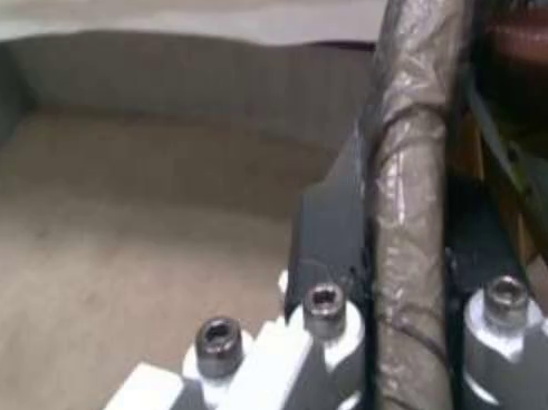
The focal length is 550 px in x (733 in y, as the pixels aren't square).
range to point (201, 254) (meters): 0.679
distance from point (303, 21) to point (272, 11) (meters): 0.026
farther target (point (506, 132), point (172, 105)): point (172, 105)
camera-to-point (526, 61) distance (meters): 0.131
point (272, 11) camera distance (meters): 0.442
